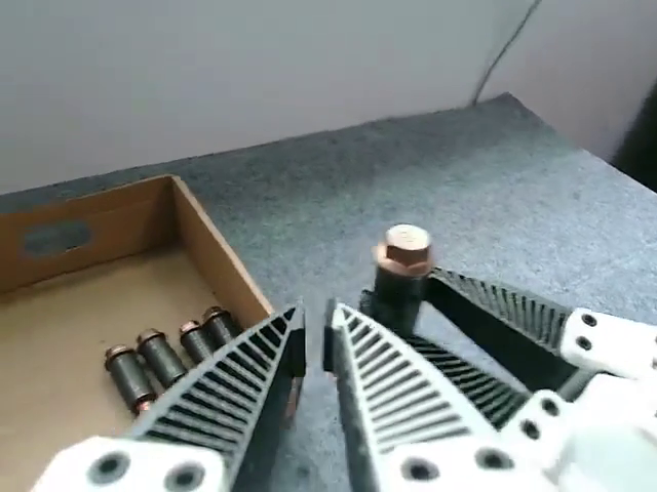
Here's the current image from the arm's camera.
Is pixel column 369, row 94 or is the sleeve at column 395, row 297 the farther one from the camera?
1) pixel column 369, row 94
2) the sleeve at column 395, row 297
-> 1
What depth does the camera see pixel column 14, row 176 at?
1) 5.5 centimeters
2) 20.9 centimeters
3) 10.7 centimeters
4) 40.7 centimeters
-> 4
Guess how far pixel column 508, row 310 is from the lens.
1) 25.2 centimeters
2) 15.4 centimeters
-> 2
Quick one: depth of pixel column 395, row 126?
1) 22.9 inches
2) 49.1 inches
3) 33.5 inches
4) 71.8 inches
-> 1
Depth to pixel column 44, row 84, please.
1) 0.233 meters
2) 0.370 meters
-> 2
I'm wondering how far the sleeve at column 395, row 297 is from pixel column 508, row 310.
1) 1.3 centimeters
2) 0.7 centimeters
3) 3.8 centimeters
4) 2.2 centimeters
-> 3
